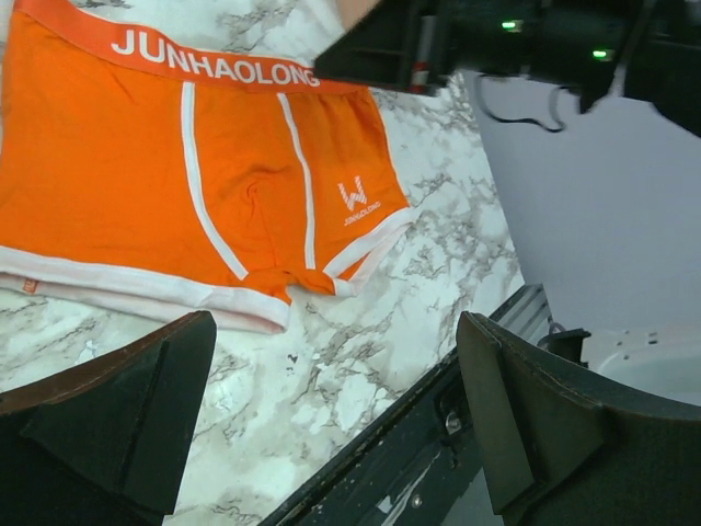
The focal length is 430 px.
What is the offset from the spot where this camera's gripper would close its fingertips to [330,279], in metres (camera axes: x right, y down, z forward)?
(-0.014, -0.009, 0.217)

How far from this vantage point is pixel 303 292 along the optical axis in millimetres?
372

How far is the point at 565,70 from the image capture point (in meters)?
0.274

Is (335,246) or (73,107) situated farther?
(335,246)

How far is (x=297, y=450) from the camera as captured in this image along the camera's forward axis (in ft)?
1.104

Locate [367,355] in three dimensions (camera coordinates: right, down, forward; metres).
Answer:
(0.013, 0.084, 0.417)

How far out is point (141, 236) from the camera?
27.2 centimetres

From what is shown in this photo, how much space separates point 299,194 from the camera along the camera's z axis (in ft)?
1.243

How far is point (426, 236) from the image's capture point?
0.537m

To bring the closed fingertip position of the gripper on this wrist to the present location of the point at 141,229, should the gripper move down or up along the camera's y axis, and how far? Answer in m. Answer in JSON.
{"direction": "up", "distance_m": 0.044}

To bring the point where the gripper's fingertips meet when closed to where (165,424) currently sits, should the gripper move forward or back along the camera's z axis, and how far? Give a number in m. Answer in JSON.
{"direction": "back", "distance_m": 0.040}

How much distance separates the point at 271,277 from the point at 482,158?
0.512 m

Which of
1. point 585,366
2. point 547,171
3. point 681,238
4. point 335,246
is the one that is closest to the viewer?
point 335,246

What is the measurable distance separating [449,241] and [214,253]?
1.165ft

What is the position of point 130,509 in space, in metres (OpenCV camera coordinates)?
(-0.049, 0.053, 0.093)

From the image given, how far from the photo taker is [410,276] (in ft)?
1.621

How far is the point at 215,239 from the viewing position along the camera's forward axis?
0.310 m

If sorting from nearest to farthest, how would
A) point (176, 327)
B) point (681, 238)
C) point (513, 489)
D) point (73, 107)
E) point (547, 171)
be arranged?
point (513, 489), point (176, 327), point (73, 107), point (681, 238), point (547, 171)

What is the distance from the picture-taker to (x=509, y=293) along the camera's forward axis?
69.0cm

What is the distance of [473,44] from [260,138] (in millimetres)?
178

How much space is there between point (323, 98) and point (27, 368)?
1.092ft

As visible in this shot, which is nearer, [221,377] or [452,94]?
[221,377]

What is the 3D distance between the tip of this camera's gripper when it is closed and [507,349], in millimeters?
63

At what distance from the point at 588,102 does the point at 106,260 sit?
12.85 inches

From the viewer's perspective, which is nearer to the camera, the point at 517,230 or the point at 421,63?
the point at 421,63

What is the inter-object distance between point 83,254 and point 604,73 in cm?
33.4

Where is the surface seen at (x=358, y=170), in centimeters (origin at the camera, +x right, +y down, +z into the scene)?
(0.5, -10.3, 45.2)
